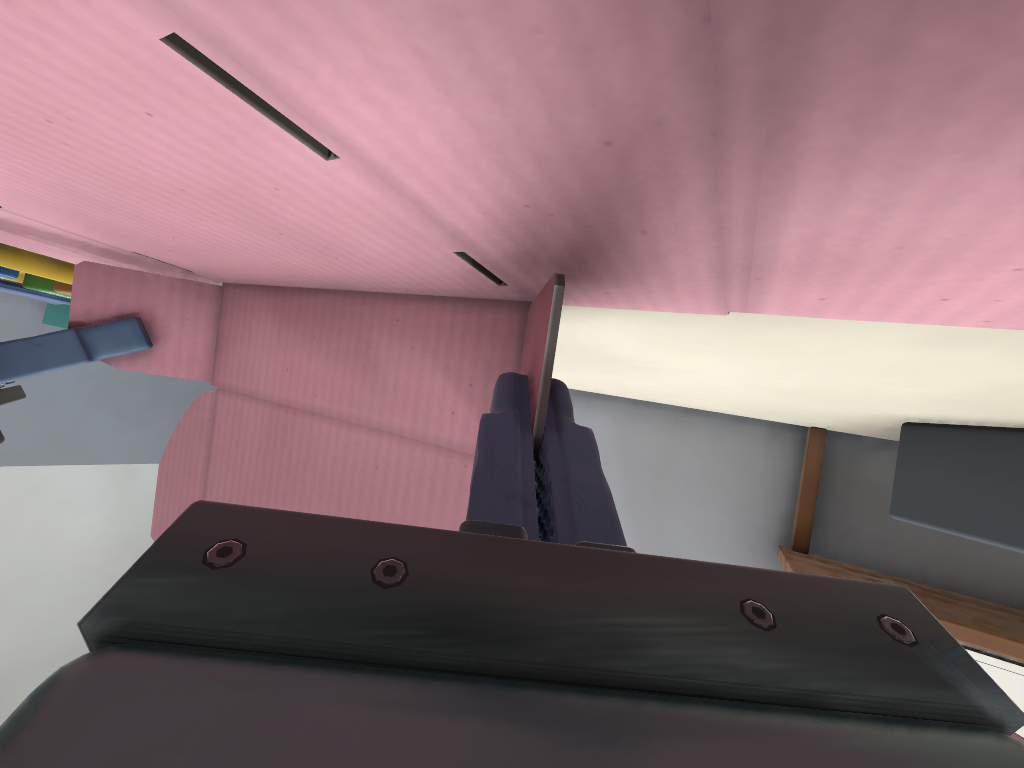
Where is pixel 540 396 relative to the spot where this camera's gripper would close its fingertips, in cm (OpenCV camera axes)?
(0.2, -0.2, -3.7)

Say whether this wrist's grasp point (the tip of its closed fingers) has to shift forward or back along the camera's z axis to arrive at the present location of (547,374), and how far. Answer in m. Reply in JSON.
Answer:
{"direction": "back", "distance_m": 0.037}

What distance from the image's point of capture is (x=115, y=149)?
11.6 centimetres

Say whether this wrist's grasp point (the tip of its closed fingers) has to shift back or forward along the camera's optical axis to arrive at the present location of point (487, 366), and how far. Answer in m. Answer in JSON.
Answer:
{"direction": "forward", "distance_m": 0.045}

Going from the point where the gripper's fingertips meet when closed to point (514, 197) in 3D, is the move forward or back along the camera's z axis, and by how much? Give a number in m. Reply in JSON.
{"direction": "back", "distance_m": 0.053}

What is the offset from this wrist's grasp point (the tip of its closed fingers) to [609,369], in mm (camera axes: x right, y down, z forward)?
(78, -18, 217)

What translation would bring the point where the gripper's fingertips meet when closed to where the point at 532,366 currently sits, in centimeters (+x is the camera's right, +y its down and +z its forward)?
(0.1, -1.1, -1.4)

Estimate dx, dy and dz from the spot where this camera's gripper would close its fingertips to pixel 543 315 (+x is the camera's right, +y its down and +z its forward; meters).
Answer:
(0.004, -0.026, -0.024)

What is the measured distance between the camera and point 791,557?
46.1cm

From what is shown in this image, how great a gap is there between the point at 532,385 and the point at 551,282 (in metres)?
0.031

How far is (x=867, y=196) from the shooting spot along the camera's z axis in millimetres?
74

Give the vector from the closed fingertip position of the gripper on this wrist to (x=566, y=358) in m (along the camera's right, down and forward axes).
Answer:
(0.039, -0.027, 0.203)

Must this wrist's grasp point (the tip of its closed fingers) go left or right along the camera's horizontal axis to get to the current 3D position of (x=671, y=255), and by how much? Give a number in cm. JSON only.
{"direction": "right", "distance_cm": 3.6}

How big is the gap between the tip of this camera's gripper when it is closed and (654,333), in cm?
9.4

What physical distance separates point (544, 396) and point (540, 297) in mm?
43

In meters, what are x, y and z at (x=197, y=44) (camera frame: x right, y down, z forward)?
(-0.051, -0.055, 0.070)

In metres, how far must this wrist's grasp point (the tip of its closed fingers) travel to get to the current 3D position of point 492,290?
0.055

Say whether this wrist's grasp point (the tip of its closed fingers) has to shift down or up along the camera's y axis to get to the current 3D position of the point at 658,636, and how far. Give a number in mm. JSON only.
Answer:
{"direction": "down", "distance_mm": 26}

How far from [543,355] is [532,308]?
0.184 ft

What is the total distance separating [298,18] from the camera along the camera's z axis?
6.0cm
